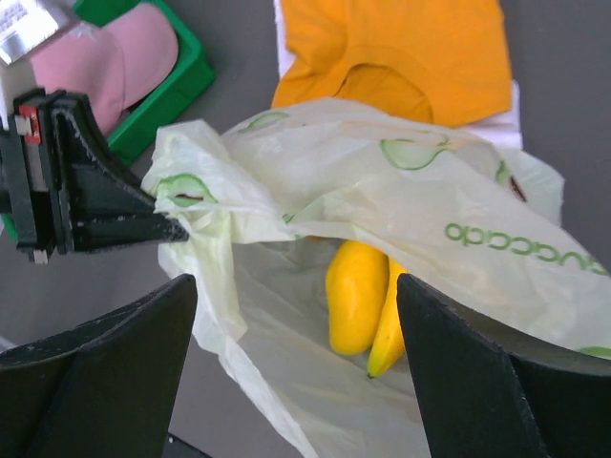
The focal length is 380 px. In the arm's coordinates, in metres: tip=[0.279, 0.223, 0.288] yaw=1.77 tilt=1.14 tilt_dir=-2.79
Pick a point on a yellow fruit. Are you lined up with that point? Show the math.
Yellow fruit: at (358, 291)
Going straight down, the gripper lands at: (372, 307)
Gap right in the picture ≈ -0.012 m
Gap up in the picture ≈ 0.015 m
Picture right, in the arm's axes = (cos(yaw), sin(yaw)) = (cos(1.77), sin(1.77)) = (-0.198, 0.980)
Picture up, in the arm's axes = (-sin(yaw), cos(yaw)) = (-0.980, -0.198)
Move = gap right · picture right + gap up · picture up = -0.012 · (-0.198, 0.980) + 0.015 · (-0.980, -0.198) = (-0.012, -0.015) m
Target = tip + move = (0.279, 0.223) + (-0.012, -0.015) = (0.267, 0.208) m
Length of the move = √((-0.012)² + (-0.015)²) = 0.019 m
Lined up (within 0.02 m)? 0.019 < 0.02, so yes
